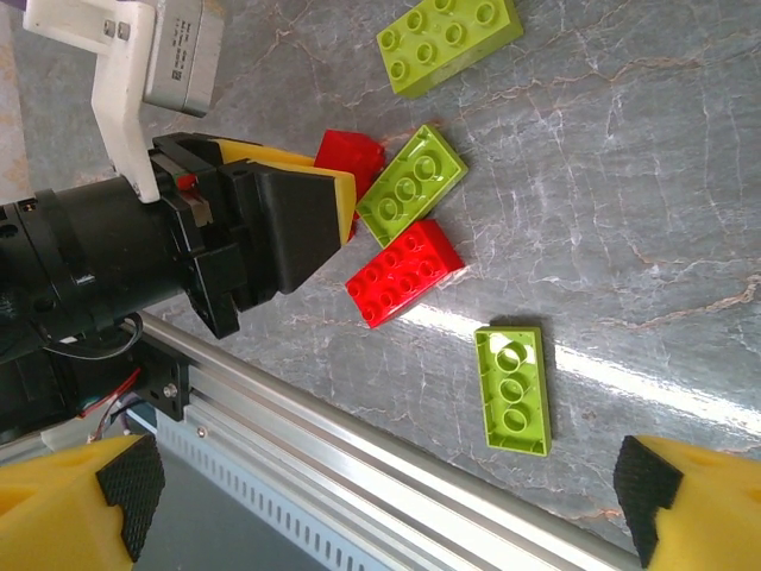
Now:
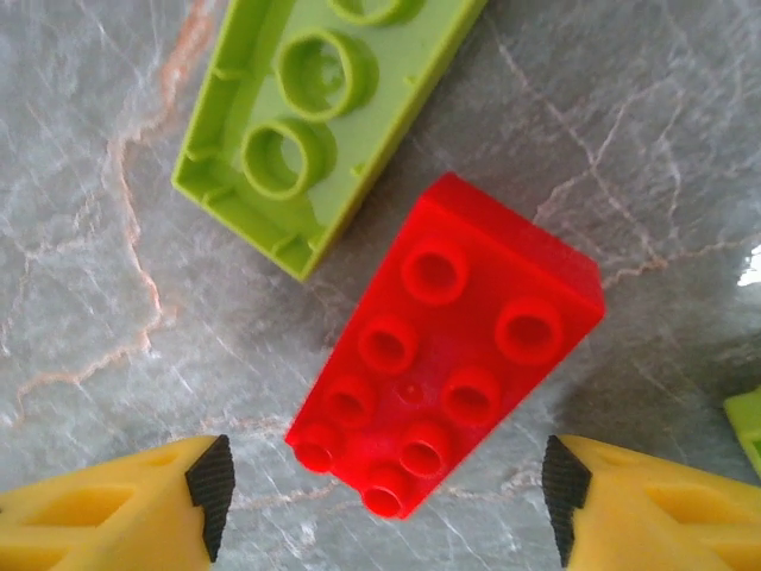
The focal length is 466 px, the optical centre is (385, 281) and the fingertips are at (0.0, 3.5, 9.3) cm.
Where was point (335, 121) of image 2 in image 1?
[406, 203]
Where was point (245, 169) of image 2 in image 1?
[378, 210]
